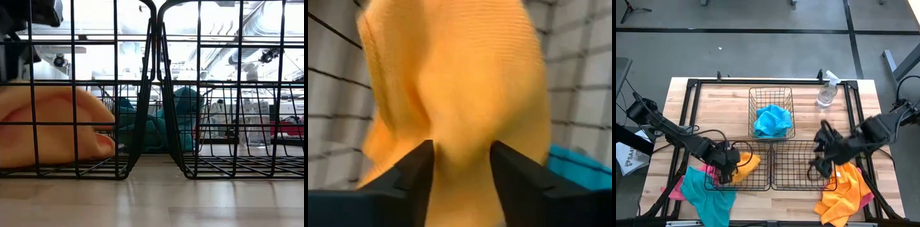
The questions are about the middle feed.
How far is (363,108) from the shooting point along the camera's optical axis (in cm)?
18.3

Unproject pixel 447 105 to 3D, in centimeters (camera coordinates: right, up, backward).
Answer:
(-0.7, 0.4, -10.8)

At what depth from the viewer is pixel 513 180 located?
0.079 meters

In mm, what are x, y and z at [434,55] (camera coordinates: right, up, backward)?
(-14, 31, -108)

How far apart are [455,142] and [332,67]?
0.147 m

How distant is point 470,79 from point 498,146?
38 millimetres

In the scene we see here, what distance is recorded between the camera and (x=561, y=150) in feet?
0.716

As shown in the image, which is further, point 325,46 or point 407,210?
point 325,46

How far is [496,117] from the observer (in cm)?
10.9

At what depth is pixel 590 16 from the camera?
0.221m

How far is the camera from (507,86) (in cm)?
11.3

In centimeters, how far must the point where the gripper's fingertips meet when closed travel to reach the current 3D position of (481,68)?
4.5

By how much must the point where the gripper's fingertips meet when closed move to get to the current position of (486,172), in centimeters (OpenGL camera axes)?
(1.3, -1.4, -1.2)

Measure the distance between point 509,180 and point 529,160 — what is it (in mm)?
11

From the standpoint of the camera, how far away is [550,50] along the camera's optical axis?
21.4 centimetres

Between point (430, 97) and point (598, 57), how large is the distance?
0.205 meters

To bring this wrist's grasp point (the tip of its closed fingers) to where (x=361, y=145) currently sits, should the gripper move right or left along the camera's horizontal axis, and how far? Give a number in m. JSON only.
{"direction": "left", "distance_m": 0.095}

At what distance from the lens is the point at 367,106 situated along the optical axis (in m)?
0.184

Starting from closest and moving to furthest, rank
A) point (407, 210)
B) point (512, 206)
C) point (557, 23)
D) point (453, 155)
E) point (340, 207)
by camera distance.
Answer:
point (340, 207) → point (407, 210) → point (512, 206) → point (453, 155) → point (557, 23)

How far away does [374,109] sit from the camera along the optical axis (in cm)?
18.5

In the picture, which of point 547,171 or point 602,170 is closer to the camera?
point 547,171

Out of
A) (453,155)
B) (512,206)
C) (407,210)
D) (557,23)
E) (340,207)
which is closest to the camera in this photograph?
(340,207)

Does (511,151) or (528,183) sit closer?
(528,183)

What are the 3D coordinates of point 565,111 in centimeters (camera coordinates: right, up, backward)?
(10.8, 0.2, -21.8)

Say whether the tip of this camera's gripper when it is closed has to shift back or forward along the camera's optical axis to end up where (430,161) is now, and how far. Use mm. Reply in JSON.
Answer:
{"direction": "back", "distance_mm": 24}

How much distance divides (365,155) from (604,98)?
0.250m

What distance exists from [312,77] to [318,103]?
0.078ft
